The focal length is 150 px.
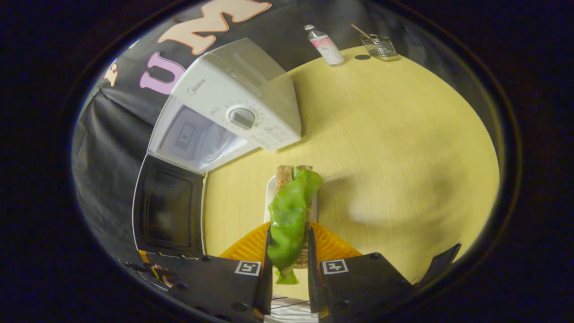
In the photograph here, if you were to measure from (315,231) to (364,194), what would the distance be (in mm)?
119

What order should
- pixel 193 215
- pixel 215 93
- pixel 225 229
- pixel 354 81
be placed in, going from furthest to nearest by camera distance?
pixel 193 215 → pixel 225 229 → pixel 354 81 → pixel 215 93

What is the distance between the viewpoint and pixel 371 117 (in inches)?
8.83

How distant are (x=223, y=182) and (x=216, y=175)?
6.1cm

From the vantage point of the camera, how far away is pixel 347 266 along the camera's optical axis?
0.057 m

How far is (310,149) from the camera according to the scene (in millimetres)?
278

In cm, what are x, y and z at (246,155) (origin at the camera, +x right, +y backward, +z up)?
(-11.5, -38.9, 3.1)

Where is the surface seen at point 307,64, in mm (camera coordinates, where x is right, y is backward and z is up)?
(77, -422, 439)

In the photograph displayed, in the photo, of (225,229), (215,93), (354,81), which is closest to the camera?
(215,93)

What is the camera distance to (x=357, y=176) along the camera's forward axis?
207 millimetres

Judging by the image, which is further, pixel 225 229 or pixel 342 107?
pixel 225 229

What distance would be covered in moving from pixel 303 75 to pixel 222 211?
1.842 ft

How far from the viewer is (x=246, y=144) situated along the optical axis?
333mm

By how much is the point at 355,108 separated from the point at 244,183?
326 mm

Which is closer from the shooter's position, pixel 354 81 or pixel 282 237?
pixel 282 237

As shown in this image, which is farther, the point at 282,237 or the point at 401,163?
the point at 401,163

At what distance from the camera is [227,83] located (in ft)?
0.478

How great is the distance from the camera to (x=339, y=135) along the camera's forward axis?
0.252 meters

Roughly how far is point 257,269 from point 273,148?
26.3 cm

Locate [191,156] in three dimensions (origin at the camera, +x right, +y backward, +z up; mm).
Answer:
(-333, -416, 33)

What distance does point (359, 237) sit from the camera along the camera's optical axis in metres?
0.167

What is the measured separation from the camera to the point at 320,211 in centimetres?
22.0

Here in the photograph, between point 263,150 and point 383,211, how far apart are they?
29.9 centimetres
